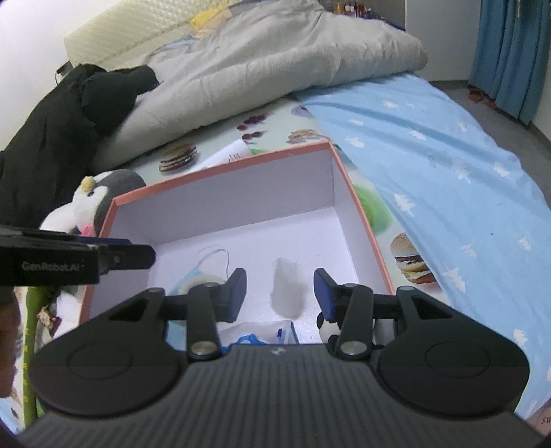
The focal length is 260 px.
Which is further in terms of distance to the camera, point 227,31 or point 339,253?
point 227,31

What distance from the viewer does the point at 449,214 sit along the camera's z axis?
0.32 metres

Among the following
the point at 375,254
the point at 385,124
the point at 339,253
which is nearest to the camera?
the point at 375,254

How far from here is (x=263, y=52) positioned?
2.070 ft

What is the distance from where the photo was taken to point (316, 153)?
29.7 centimetres

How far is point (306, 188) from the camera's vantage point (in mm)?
337

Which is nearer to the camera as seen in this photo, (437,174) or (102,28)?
(437,174)

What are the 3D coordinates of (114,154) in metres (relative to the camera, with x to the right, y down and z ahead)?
(-0.366, -0.131, 0.470)

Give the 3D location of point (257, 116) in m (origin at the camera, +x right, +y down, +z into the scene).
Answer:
(-0.053, -0.226, 0.564)

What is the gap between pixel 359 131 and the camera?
46.6 centimetres

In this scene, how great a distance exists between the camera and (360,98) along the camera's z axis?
54.1cm

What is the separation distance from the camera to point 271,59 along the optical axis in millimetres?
494

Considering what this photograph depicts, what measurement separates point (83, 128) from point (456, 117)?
0.81m

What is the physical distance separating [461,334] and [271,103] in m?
0.62

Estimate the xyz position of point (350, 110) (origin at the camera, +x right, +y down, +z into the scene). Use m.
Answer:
(0.152, -0.224, 0.511)

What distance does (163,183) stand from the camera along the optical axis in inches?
12.04

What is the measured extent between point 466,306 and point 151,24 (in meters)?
1.98

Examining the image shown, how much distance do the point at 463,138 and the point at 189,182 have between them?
1.644ft

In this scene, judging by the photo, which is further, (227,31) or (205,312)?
(227,31)

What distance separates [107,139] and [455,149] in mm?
706

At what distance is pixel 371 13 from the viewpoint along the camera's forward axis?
123.5cm

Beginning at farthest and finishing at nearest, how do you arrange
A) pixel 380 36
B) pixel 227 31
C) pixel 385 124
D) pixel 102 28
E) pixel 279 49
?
pixel 102 28 → pixel 227 31 → pixel 279 49 → pixel 380 36 → pixel 385 124

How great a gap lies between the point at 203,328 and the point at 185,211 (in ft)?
0.98
